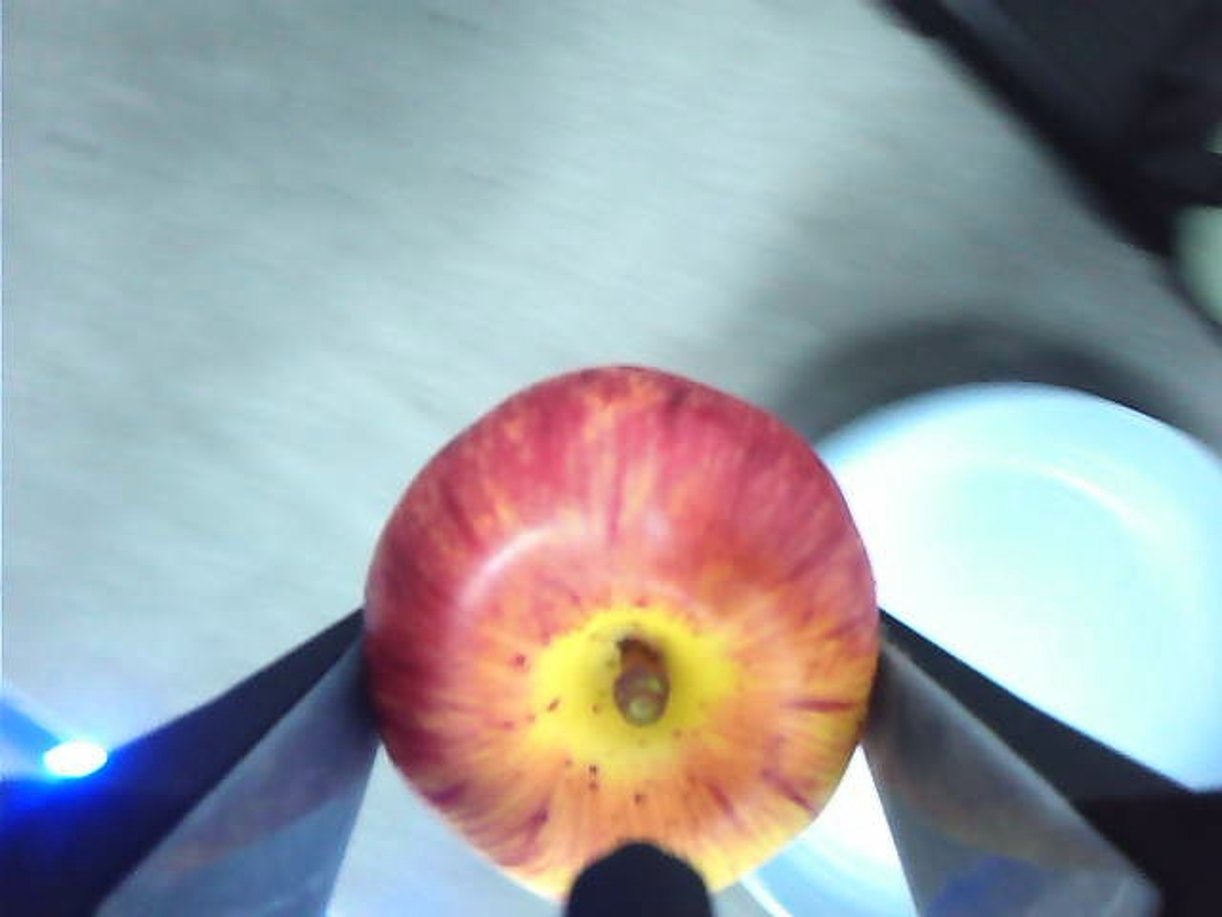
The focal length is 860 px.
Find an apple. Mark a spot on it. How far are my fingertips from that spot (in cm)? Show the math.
Where the fingertips would meet: at (625, 622), depth ≈ 13.4 cm
Apple: at (621, 612), depth ≈ 10.0 cm
Forward = object depth - fingertip depth = 10.0 - 13.4 = -3.4 cm
Right of the fingertips ≈ 0.0 cm
Down from the fingertips ≈ -0.8 cm
Total distance = √(forward² + right² + down²) = √((-3.4)² + 0.0² + (-0.8)²) = 3.5 cm
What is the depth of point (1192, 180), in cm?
26.1
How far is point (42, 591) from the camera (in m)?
0.27
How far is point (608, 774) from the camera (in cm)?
10.3
